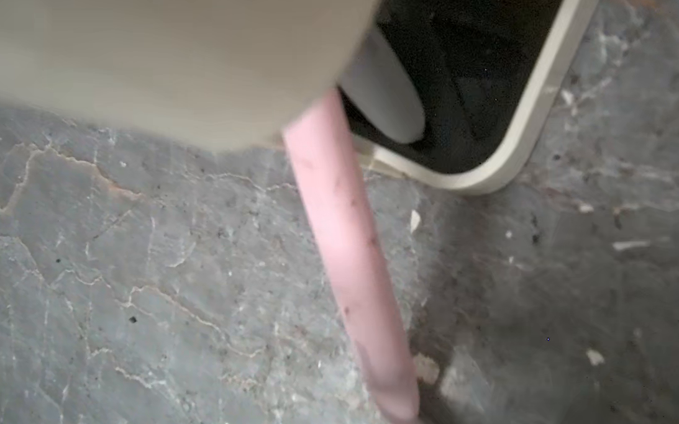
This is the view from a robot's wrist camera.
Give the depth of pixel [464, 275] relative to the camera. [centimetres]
From the lens, pixel [464, 275] is about 10.7 cm away.
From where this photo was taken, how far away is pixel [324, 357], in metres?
The estimated depth of pixel [324, 357] from the camera is 0.131 m.
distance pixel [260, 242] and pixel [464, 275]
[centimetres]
The straight-line distance between pixel [260, 242] and pixel [464, 275] is 7.1 cm.
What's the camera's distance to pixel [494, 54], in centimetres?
Relative to the camera, pixel [494, 54] sits at a depth of 9.4 cm.
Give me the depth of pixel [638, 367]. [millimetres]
The camera is separated from pixel [638, 367] by 84 mm.
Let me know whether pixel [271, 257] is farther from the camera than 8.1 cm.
Yes
